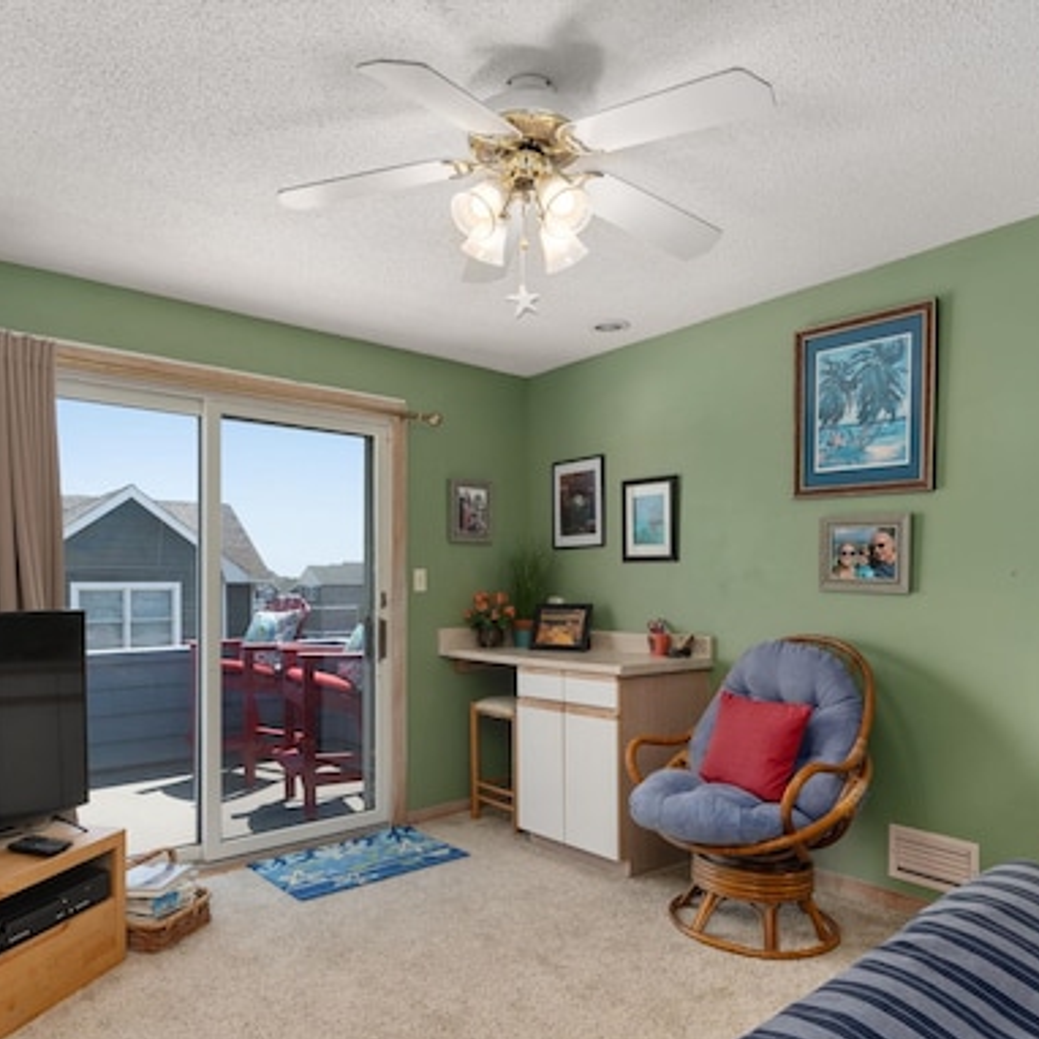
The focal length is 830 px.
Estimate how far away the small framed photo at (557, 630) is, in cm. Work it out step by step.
Endpoints: (532, 627), (591, 627)
Real size: about 31.1 cm
Apparent size = 591 - 532 = 59 px
Distance = focal length * real size / apparent size = 830 * 31.1 / 59 = 437.5 cm
